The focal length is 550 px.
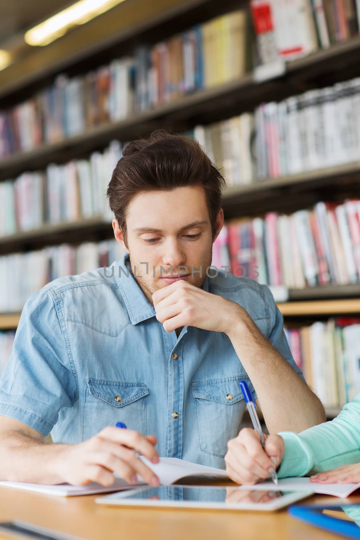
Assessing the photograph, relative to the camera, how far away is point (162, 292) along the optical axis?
3.76ft

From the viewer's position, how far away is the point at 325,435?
95cm

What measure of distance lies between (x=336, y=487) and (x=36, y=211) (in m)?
2.50

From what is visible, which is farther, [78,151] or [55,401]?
[78,151]

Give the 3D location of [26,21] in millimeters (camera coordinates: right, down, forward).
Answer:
(-898, -1453, 3207)

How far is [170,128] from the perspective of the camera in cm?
251

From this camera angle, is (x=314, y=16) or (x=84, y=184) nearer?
(x=314, y=16)

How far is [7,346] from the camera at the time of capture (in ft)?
9.78

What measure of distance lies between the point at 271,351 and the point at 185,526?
0.60m

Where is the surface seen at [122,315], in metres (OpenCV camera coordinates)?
(-0.13, 0.10, 1.23)

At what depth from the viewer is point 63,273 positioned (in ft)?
9.31

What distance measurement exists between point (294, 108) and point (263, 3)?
0.41 metres

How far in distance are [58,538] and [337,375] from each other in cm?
147

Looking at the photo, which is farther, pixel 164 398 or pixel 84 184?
pixel 84 184

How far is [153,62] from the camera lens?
96.9 inches

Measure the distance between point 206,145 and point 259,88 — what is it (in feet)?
1.02

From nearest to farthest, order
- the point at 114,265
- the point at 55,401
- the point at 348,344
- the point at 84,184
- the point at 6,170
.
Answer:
the point at 55,401, the point at 114,265, the point at 348,344, the point at 84,184, the point at 6,170

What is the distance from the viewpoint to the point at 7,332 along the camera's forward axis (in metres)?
3.02

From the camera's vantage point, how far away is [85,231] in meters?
3.01

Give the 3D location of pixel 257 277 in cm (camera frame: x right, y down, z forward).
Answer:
(29, 3, 208)

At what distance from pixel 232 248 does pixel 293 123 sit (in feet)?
1.72

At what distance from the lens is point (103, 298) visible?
1.25 m

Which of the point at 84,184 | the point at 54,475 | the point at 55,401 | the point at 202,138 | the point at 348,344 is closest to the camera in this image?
the point at 54,475
